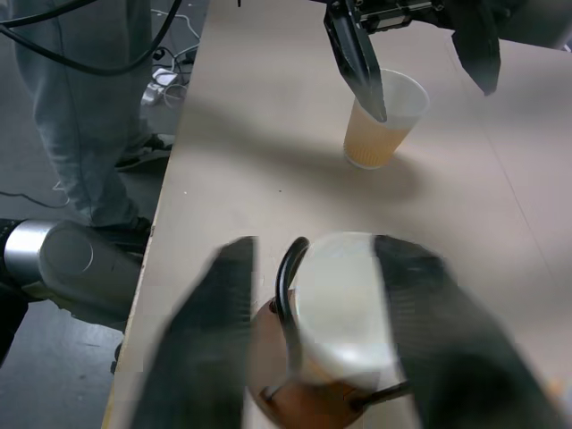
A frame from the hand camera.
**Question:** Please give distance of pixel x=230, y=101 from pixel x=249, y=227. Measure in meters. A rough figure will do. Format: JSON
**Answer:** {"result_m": 0.18}

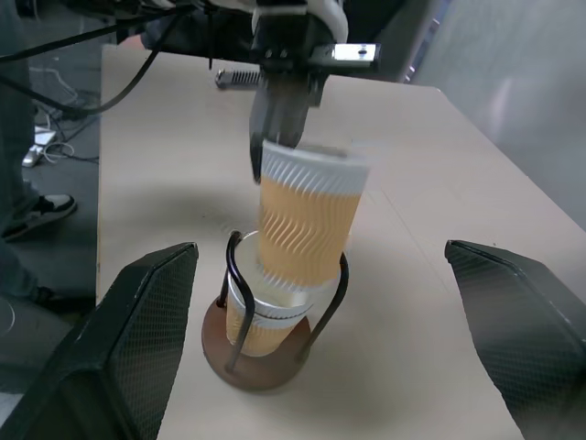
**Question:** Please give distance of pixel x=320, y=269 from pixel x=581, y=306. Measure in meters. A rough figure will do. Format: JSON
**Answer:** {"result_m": 0.16}

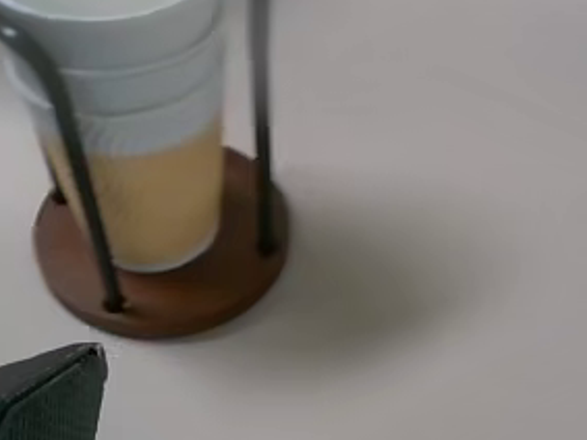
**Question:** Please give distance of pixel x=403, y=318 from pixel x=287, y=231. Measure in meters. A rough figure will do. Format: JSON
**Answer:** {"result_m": 0.06}

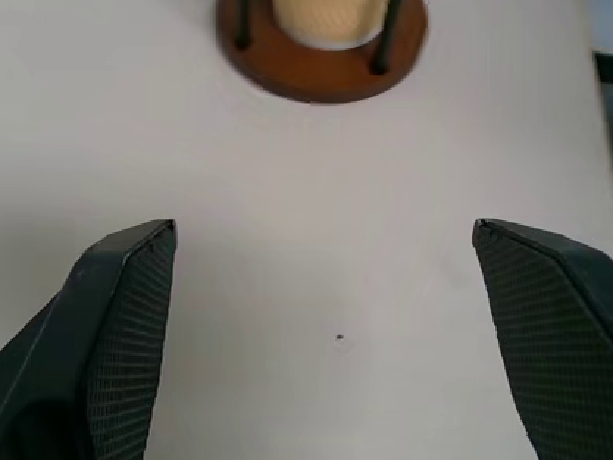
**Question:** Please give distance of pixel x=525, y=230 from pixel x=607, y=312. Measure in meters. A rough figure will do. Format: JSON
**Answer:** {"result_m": 0.03}

